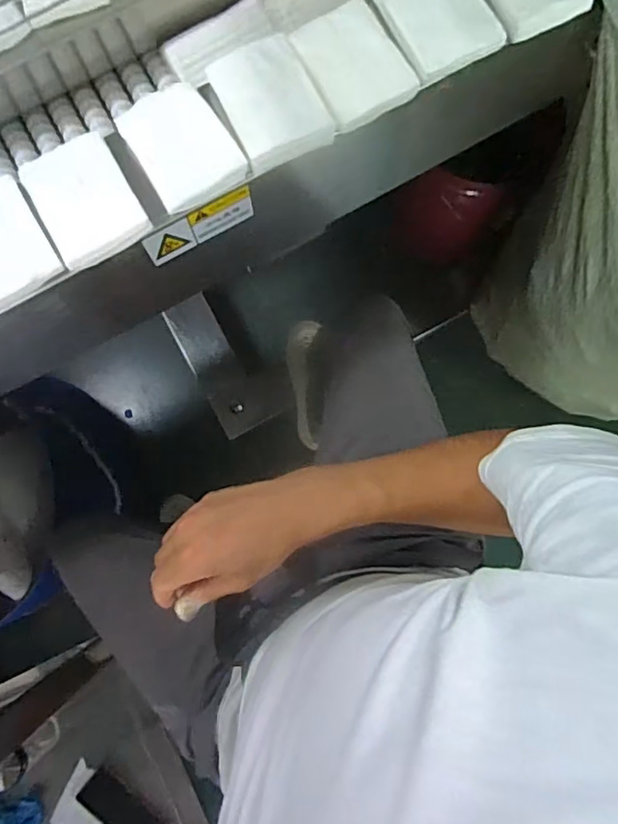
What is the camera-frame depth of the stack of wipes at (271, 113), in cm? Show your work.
Opposite edges: (244, 45), (300, 156)
Physical span across the line of sight ≈ 10.2 cm
Apparent span = √((300 − 244)² + (156 − 45)²) = 124 px
Focal length ≈ 540 px
Depth = focal length × physical span ÷ apparent span = 540 × 10.2 ÷ 124 = 44.4 cm
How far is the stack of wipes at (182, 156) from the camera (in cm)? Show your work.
Opposite edges: (150, 94), (214, 199)
Physical span across the line of sight ≈ 10.3 cm
Apparent span = √((214 − 150)² + (199 − 94)²) = 123 px
Depth = focal length × physical span ÷ apparent span = 540 × 10.3 ÷ 123 = 45.2 cm
